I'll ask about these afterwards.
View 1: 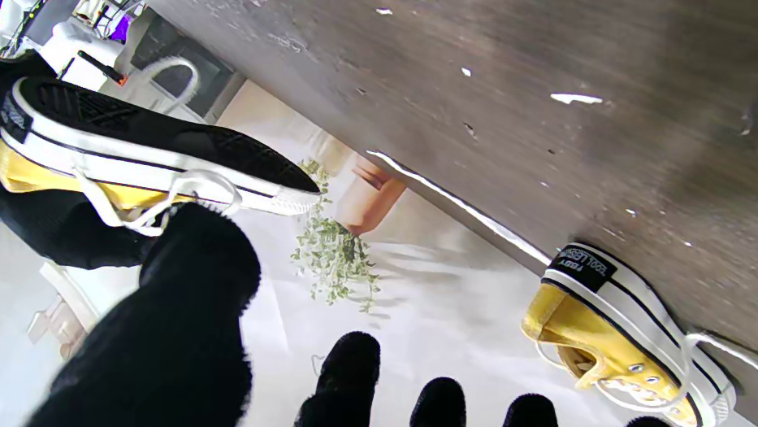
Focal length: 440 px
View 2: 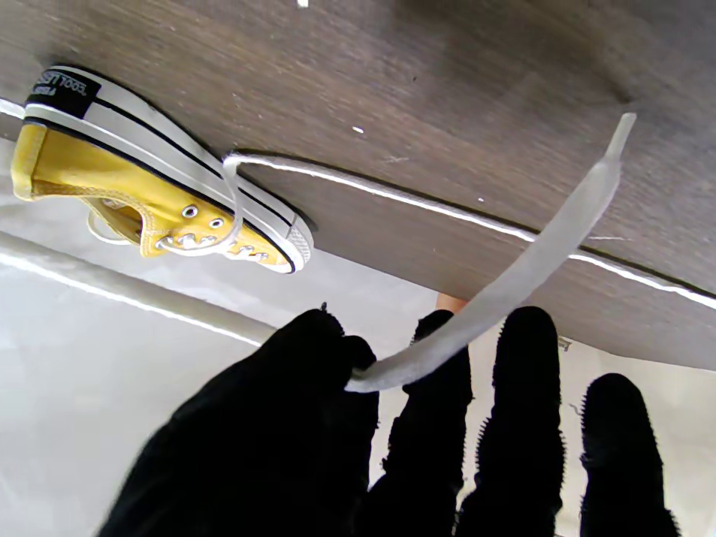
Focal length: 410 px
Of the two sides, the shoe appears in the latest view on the left.
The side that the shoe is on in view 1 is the right.
